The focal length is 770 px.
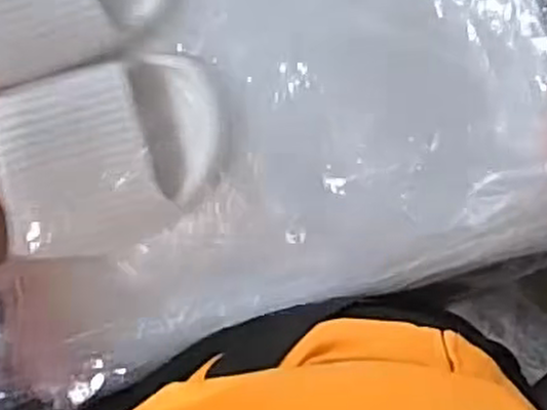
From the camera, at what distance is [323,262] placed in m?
0.514

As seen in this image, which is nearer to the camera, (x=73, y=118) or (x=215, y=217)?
(x=73, y=118)

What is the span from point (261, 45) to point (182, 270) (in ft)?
0.506

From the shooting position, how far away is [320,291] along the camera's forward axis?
1.681ft

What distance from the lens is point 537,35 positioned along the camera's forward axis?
1.647 feet

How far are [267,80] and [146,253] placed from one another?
0.137 m

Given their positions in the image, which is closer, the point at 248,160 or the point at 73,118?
the point at 73,118

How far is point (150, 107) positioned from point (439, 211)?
0.660 feet

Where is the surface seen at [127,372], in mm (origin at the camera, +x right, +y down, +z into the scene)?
(-87, 100, 485)

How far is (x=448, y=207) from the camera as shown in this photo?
20.22 inches

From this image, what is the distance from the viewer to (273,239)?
1.680 ft

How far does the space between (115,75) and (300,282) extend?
17.6 centimetres

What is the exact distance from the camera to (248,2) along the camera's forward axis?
1.636 ft

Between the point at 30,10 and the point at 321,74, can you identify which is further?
the point at 321,74

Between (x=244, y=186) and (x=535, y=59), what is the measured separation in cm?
21.3

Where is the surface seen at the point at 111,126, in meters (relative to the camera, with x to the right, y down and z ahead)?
(-0.093, -0.046, 0.455)

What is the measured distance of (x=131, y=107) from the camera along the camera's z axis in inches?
18.37

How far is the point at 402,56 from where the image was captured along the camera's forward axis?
50.5 cm

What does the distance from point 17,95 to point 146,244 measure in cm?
12.7

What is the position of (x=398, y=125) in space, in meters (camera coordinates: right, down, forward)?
(0.084, -0.053, 0.510)

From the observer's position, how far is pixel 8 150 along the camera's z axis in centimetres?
43.1
